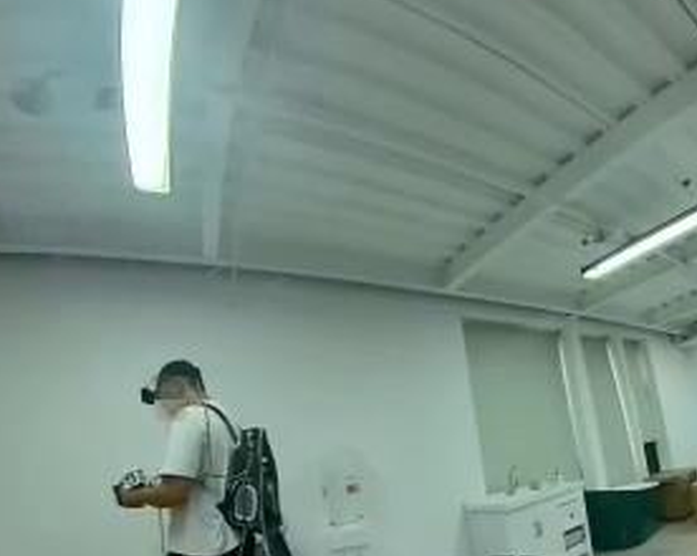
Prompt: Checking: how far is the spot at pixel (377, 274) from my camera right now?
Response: 3.35 meters.

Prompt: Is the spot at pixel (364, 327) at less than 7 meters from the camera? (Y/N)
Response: Y.

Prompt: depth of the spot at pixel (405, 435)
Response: 2.95 meters.

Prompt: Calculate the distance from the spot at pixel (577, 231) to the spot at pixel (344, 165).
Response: 1.97 meters.

